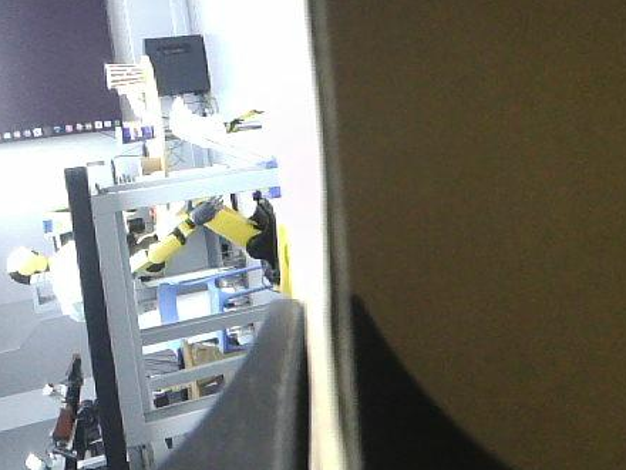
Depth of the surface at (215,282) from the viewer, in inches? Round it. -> about 251 inches
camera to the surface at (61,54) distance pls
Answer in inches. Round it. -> about 231 inches
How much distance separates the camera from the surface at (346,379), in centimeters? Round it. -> about 9 centimeters
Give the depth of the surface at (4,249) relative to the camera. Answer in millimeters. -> about 5838 millimeters
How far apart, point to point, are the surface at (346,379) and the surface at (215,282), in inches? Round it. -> about 250 inches
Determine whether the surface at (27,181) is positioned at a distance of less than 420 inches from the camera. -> yes
